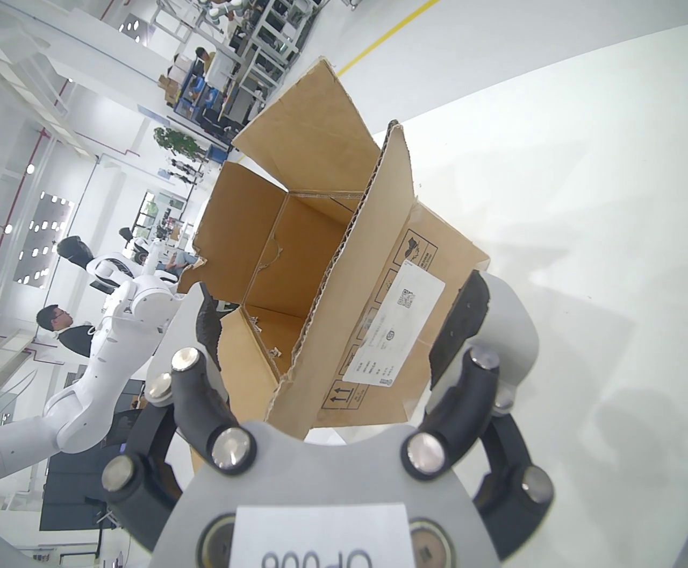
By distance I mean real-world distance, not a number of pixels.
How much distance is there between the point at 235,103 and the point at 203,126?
78.9 cm

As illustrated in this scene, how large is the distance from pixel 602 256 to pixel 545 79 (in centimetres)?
25.4

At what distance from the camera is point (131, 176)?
598.9 centimetres

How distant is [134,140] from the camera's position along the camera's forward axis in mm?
5756

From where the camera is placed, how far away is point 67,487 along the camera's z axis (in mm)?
3097

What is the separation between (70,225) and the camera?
5.541 meters

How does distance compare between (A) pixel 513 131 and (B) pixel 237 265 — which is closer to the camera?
(A) pixel 513 131

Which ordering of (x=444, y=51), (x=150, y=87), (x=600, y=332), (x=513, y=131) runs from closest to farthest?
(x=600, y=332)
(x=513, y=131)
(x=444, y=51)
(x=150, y=87)

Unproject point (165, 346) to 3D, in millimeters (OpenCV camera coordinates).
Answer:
(-59, 24, 88)

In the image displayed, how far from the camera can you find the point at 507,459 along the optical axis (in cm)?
6.9

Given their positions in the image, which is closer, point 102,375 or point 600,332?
point 600,332

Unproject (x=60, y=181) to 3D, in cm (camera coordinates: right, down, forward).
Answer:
(-623.2, -214.9, 537.6)

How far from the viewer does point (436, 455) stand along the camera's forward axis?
55 mm

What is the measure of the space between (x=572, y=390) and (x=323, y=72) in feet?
1.058

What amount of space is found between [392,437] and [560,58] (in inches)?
57.71

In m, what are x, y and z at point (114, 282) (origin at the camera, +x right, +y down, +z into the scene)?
(-1.577, 0.042, 1.775)

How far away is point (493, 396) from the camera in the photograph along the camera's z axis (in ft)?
0.230

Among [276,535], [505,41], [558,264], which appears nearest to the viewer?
[276,535]

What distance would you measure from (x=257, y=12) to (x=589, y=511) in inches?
238.30

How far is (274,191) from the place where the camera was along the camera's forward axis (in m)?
0.427

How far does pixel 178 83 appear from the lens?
4717 millimetres

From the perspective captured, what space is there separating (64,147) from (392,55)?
7.687m

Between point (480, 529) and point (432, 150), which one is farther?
point (432, 150)
